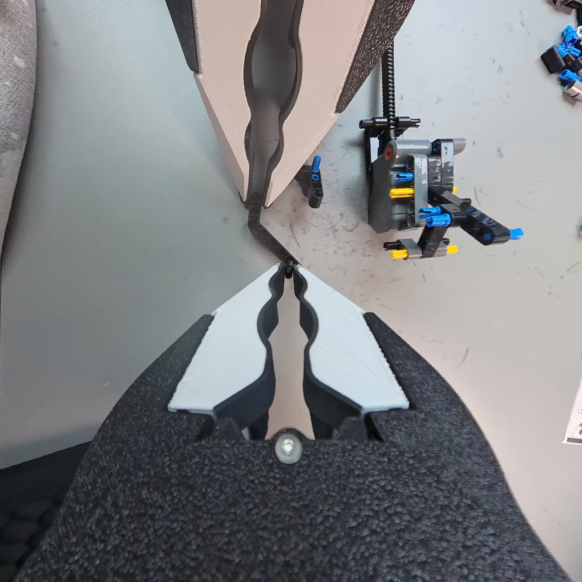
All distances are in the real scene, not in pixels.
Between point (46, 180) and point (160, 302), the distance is 93 mm.
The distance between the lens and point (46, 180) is 141 mm.
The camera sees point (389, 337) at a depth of 85 mm.
